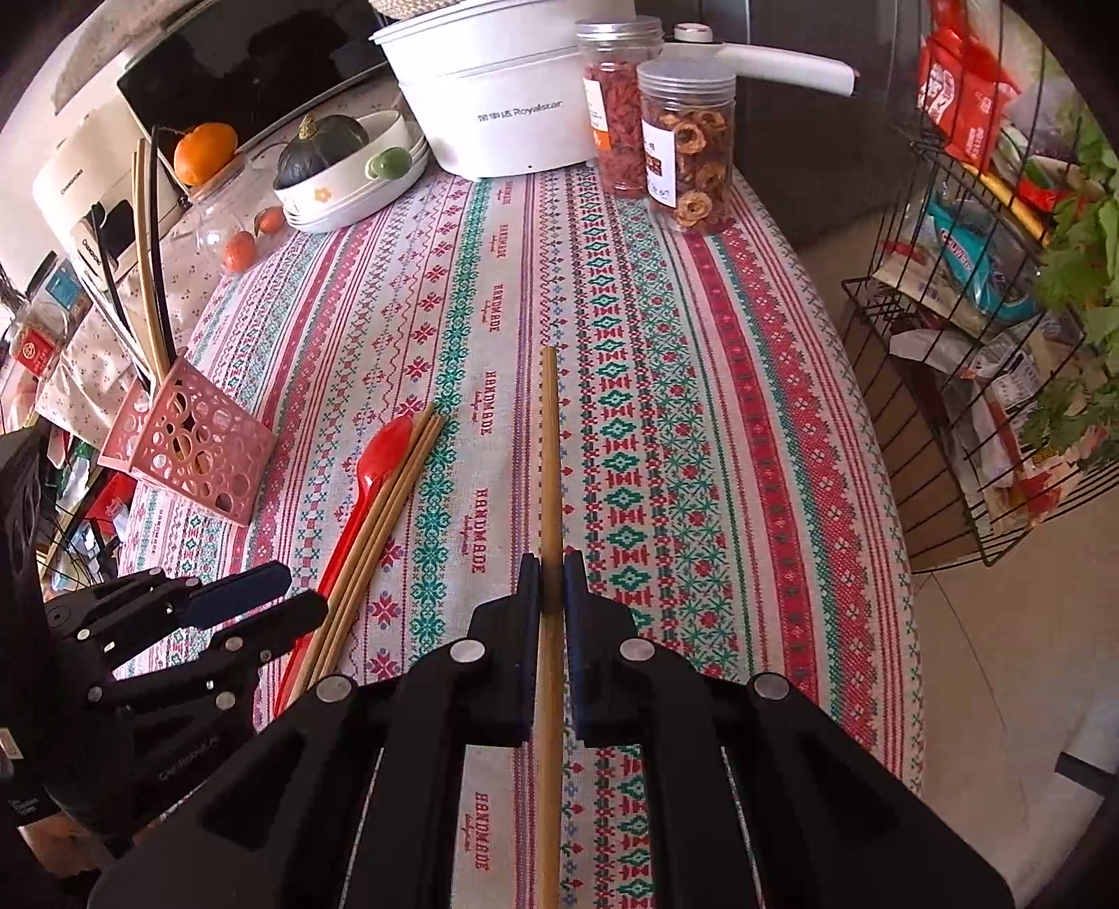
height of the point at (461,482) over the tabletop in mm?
0

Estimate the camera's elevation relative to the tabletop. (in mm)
181

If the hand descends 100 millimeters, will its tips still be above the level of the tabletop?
No.

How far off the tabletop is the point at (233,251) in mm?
42

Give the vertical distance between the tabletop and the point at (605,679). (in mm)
98

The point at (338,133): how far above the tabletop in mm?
101

